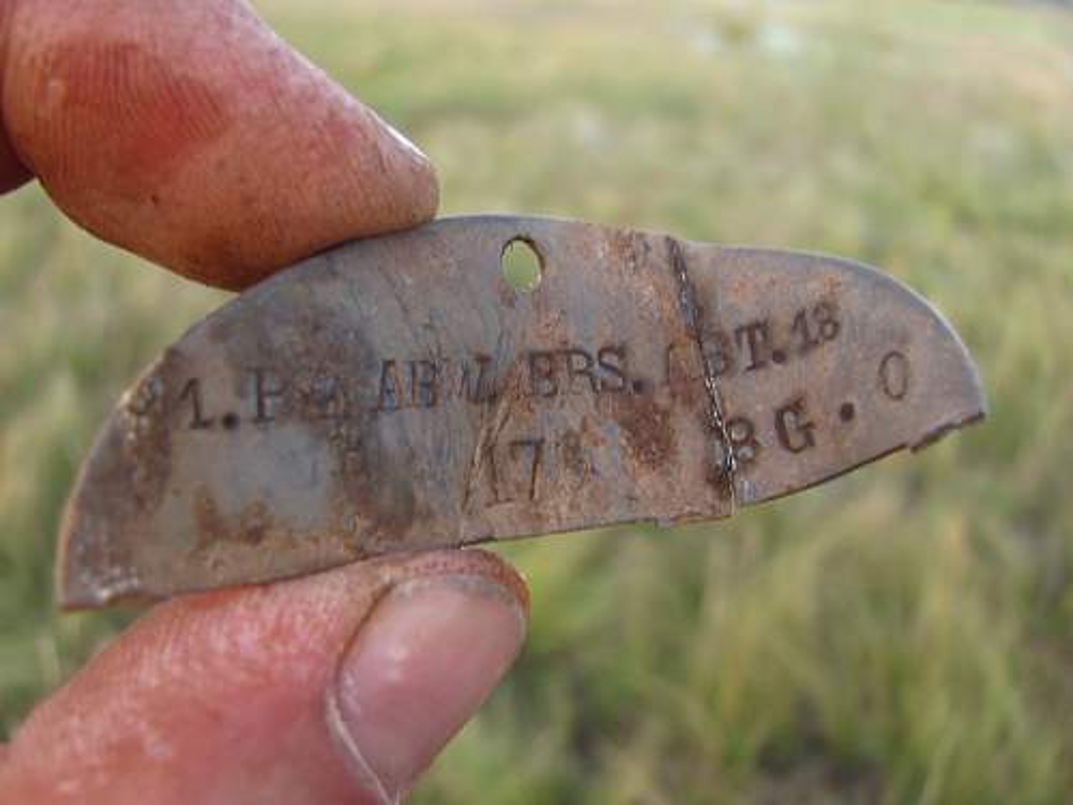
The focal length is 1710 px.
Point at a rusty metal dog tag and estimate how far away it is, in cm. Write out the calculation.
Location: (498, 404)
Opposite edges: (86, 469), (949, 327)
Size in pixels = √((949 - 86)² + (469 - 327)²) = 875 px
Physical size ≈ 6.4 cm
Distance from the camera = focal length · physical size / size in pixels = 1710 · 6.4 / 875 = 12.5 cm
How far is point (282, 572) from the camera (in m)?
0.117
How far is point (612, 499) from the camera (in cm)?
12.6
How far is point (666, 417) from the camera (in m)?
0.128
